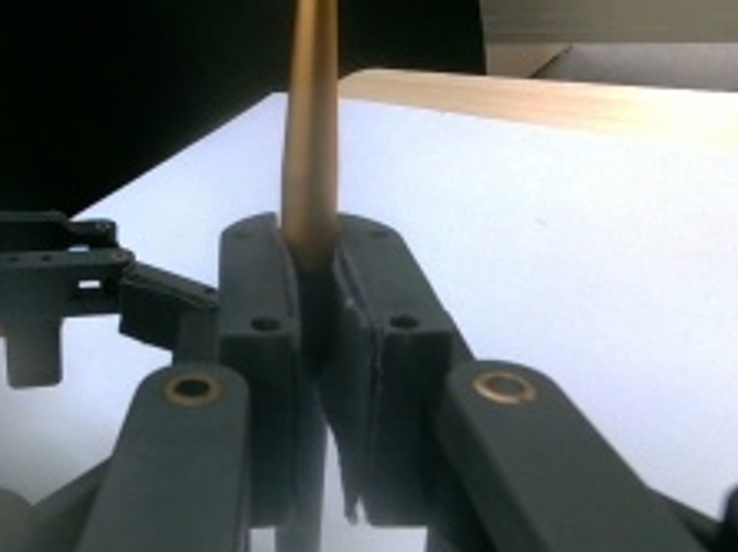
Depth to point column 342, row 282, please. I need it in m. 0.094m
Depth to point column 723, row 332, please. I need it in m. 0.293m
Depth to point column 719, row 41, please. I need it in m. 1.477m
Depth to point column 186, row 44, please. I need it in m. 1.333m
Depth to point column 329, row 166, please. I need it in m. 0.101m
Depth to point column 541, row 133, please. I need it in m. 0.452m
